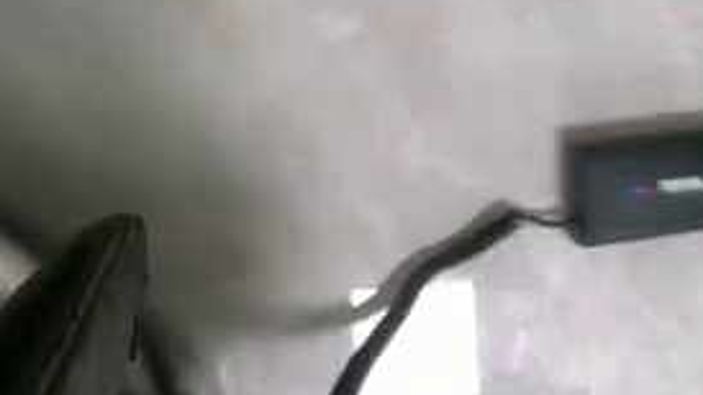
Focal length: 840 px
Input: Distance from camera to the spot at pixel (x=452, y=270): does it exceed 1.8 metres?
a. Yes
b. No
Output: b.
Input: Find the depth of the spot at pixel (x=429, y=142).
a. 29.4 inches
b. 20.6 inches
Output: a.
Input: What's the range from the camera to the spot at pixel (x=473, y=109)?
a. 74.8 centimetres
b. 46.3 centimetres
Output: a.
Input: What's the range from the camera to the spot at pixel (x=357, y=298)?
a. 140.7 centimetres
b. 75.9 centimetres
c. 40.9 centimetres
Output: b.
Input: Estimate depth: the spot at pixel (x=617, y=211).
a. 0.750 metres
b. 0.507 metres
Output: a.
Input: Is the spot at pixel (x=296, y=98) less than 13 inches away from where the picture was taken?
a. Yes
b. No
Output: b.
